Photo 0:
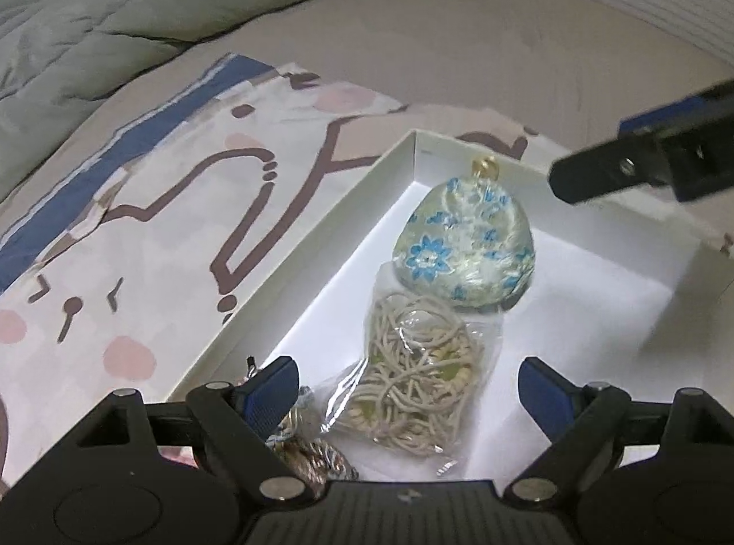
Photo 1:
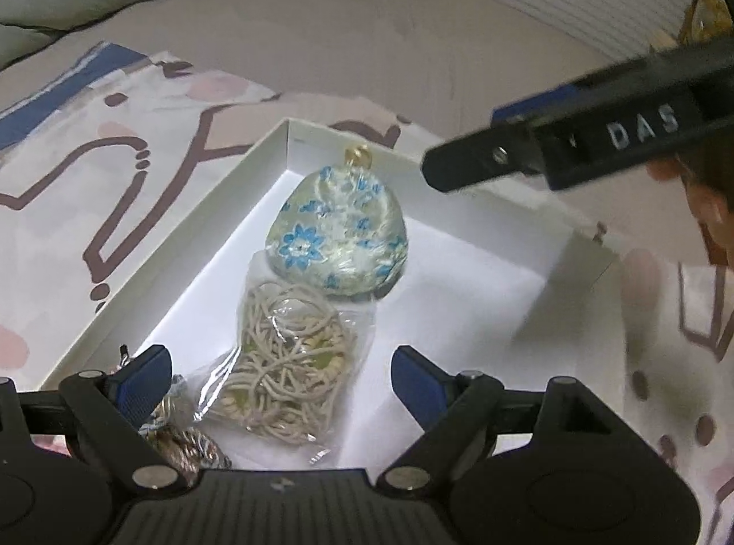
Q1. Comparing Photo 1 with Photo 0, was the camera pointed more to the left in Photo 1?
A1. no

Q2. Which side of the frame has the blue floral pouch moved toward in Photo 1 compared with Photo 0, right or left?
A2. left

